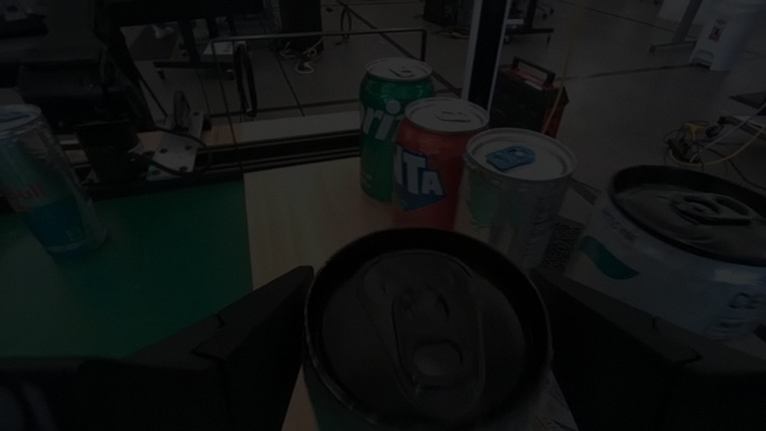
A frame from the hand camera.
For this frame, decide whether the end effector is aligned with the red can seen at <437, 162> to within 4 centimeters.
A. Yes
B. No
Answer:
A
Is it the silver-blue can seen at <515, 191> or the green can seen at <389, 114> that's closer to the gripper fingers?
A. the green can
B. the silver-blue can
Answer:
B
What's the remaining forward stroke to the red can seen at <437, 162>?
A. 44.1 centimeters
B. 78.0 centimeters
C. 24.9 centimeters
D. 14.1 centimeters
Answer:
D
